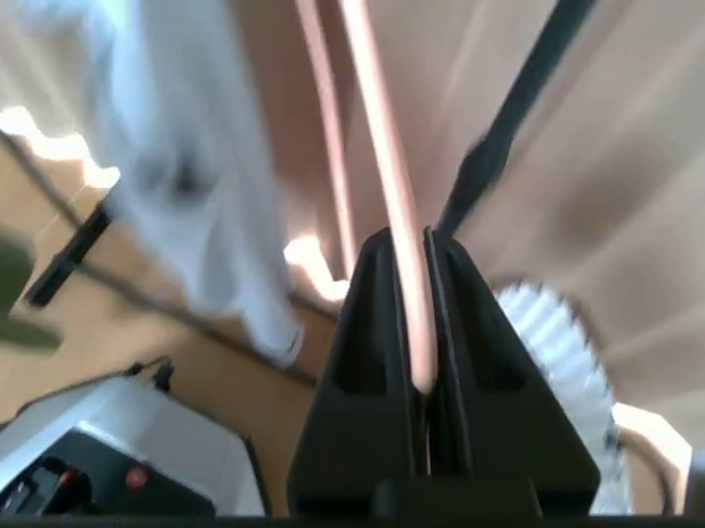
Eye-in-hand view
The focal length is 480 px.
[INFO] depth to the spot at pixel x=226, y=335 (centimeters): 116.5
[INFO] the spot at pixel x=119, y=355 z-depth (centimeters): 113.7
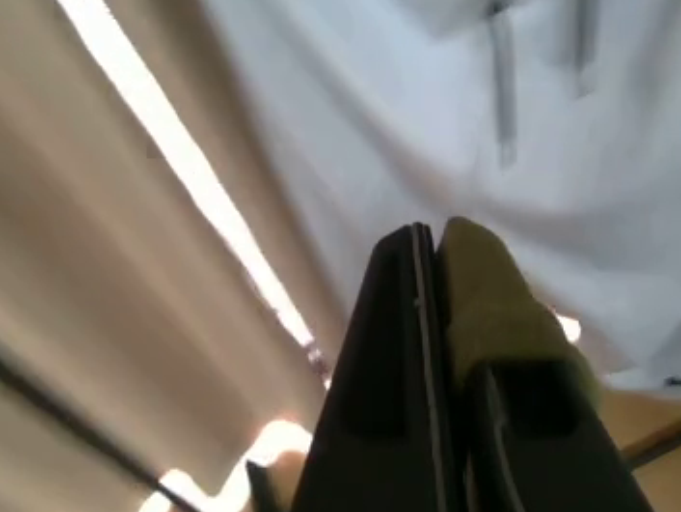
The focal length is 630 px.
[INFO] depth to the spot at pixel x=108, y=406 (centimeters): 86.0
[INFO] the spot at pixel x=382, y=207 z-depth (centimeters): 61.8
